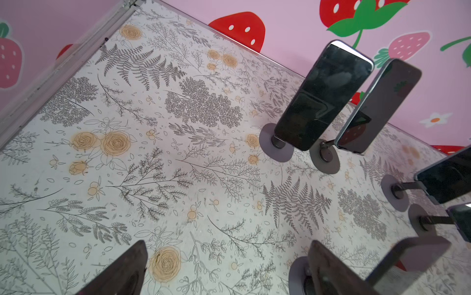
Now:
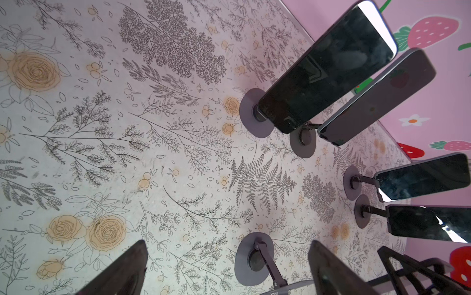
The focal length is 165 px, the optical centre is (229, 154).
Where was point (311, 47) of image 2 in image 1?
[305, 80]
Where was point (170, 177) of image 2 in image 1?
[212, 207]
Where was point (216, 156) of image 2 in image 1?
[248, 184]
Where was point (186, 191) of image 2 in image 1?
[227, 219]
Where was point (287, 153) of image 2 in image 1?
[312, 171]
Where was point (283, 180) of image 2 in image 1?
[316, 198]
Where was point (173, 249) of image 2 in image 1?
[224, 279]
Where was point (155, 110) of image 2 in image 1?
[194, 154]
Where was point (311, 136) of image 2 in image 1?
[332, 152]
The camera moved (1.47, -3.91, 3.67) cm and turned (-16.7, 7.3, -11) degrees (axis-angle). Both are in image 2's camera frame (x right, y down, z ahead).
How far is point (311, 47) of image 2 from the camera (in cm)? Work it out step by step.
In image 1: (305, 80)
Lens distortion: small, but non-square pixels can throw off triangulation
Depth: about 18.7 cm
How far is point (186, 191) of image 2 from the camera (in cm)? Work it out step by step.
In image 1: (227, 219)
Lens distortion: small, but non-square pixels can throw off triangulation
Depth: about 24.4 cm
